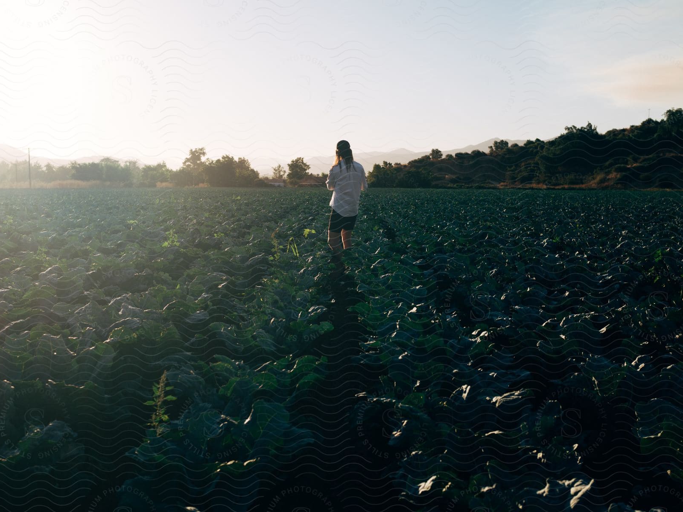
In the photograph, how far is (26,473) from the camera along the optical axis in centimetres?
238

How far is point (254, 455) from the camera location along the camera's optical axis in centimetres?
236

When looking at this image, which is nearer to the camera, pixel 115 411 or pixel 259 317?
pixel 115 411

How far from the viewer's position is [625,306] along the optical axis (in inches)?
173

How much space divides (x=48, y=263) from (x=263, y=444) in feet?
19.3

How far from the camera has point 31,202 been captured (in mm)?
20177

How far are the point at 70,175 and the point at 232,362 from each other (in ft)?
276

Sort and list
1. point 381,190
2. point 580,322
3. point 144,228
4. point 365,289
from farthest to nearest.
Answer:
point 381,190
point 144,228
point 365,289
point 580,322

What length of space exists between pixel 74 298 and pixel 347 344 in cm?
315

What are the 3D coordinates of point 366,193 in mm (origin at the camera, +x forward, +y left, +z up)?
(30484, -1657, 4180)

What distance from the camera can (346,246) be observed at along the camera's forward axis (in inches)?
304

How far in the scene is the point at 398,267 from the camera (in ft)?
19.8

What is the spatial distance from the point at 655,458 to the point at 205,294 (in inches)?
157

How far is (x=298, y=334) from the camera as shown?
396 cm

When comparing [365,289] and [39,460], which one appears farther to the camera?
[365,289]

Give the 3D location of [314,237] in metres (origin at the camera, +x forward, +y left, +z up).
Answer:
(9.52, 0.56, 0.38)

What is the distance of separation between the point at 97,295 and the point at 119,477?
2956 millimetres

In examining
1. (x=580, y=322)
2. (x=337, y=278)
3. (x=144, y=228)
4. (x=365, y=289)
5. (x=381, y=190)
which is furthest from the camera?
(x=381, y=190)

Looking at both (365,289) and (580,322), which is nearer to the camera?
(580,322)

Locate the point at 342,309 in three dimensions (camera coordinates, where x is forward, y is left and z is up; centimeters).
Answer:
(563, -2, -67)

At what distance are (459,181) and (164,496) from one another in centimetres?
5439

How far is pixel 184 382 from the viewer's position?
2927 millimetres

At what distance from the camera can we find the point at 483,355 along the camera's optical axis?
333cm
